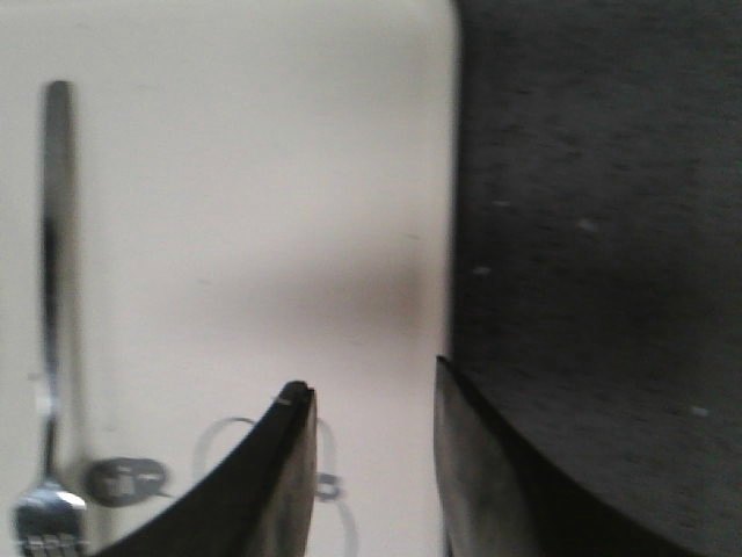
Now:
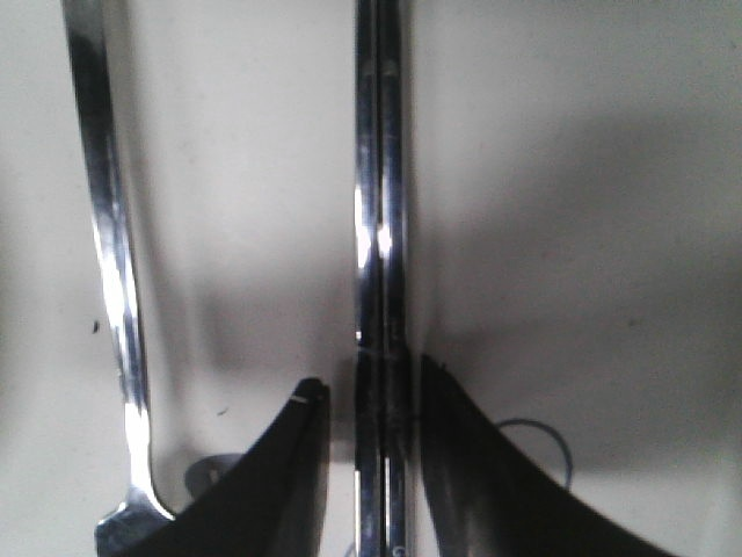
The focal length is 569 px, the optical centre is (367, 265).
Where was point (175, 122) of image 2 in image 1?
[87, 243]
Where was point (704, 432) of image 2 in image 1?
[416, 413]
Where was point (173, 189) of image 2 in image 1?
[84, 282]
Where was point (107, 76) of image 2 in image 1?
[49, 220]
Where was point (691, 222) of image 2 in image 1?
[382, 281]
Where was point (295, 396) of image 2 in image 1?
on the gripper
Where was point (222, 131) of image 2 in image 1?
[114, 247]
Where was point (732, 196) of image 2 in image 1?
[400, 266]
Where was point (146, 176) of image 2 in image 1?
[69, 275]
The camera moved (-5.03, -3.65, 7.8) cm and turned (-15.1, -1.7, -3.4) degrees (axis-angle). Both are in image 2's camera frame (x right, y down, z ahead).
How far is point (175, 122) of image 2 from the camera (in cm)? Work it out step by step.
Same point in image 1: (87, 243)
Lens distortion: small
With the camera's turn undone = (87, 243) rotated by (15.1, 1.7, 3.4) degrees = (101, 72)
Shift in x = 101 − 175 = -74 px
Pixels from centre = 101 − 367 = -266 px
Depth = (focal length × move right − pixels from centre × move ahead) ÷ shift = (569 × (-5.03) − (-266) × 7.8) ÷ (-74) = (-2862.07 − (-2074.8)) ÷ (-74) = -787.27 ÷ (-74) = 10.6 cm
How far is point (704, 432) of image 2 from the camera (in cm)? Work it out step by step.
Same point in image 1: (416, 413)
Lens distortion: small
With the camera's turn undone = (416, 413) rotated by (15.1, 1.7, 3.4) degrees = (427, 263)
Shift in x = 427 − 704 = -277 px
Pixels from centre = 427 − 367 = 60 px
Depth = (focal length × move right − pixels from centre × move ahead) ÷ shift = (569 × (-5.03) − 60 × 7.8) ÷ (-277) = (-2862.07 − 468) ÷ (-277) = -3330.07 ÷ (-277) = 12.0 cm
